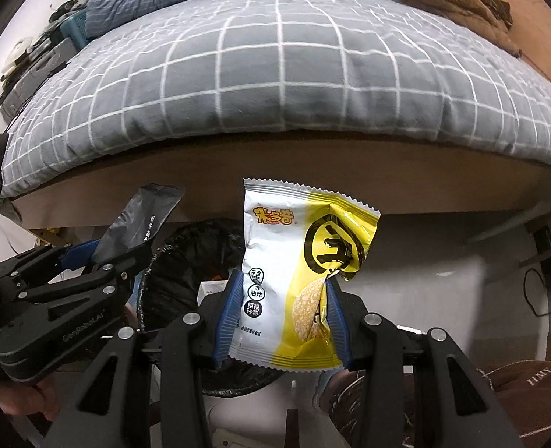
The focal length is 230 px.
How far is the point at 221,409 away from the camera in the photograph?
0.443 meters

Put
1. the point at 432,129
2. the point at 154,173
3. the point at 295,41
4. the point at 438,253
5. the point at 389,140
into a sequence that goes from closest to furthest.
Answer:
the point at 295,41
the point at 432,129
the point at 389,140
the point at 154,173
the point at 438,253

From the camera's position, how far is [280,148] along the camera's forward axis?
0.222 metres

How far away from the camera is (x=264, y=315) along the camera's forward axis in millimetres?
106

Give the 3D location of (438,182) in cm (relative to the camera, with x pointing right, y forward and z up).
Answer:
(23.1, 25.9, 5.8)

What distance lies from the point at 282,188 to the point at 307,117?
0.275 feet

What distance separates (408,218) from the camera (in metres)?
0.607

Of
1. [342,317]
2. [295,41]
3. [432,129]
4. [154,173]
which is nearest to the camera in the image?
[342,317]

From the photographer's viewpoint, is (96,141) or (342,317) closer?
(342,317)

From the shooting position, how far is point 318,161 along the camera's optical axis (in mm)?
239

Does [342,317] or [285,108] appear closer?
[342,317]

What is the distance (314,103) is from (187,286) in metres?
0.409

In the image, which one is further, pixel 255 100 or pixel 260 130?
pixel 260 130

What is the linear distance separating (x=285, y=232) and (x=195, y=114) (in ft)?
0.404

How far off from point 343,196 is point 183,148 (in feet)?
0.611

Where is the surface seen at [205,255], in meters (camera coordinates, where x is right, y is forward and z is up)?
(-0.133, 0.414, -0.060)

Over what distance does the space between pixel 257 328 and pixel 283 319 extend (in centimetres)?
1.4

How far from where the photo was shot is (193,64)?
14.4 cm

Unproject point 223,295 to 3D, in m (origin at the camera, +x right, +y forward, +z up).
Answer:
(-0.022, 0.094, -0.031)

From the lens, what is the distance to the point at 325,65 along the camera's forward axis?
5.52 inches

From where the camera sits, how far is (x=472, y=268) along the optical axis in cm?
51.6

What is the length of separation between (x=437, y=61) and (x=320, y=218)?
0.669 feet

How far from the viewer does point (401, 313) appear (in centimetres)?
50.6
